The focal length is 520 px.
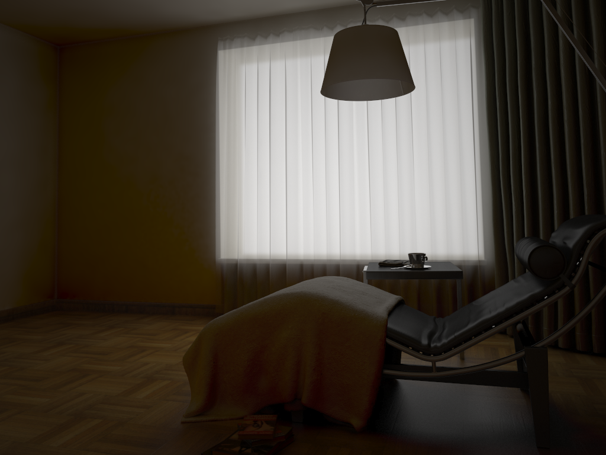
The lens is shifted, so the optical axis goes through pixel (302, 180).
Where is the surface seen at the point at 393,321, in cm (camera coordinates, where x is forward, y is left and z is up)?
(213, -37, -58)

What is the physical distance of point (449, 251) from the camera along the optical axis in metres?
3.70

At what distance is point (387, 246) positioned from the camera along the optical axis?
3832 millimetres

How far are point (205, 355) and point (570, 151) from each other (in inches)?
91.6

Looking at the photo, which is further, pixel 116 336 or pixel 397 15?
pixel 397 15

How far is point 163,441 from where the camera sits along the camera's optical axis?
6.33 feet

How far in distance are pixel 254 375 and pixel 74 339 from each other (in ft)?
6.61

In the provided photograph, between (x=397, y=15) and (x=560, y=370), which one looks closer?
(x=560, y=370)

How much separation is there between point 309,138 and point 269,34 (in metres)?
0.93

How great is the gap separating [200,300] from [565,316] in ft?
9.00

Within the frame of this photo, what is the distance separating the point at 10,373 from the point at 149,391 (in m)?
0.92

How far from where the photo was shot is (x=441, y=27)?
12.6 ft

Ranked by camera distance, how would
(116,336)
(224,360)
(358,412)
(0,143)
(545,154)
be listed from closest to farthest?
(358,412) < (224,360) < (545,154) < (116,336) < (0,143)

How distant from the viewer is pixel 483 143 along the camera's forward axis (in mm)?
3691

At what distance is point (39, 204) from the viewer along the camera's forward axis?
15.4ft

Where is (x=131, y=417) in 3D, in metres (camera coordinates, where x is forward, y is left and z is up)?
(2.17, 0.71, -0.98)

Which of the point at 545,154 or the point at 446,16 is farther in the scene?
the point at 446,16

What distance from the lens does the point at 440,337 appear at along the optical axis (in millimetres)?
2078

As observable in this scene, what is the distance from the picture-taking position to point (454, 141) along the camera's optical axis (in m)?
3.77

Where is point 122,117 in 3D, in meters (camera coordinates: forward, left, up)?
(4.72, 1.63, 0.57)

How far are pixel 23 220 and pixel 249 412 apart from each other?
330 centimetres

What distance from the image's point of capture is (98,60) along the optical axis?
484 cm

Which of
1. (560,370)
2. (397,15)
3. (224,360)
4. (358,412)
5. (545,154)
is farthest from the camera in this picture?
(397,15)
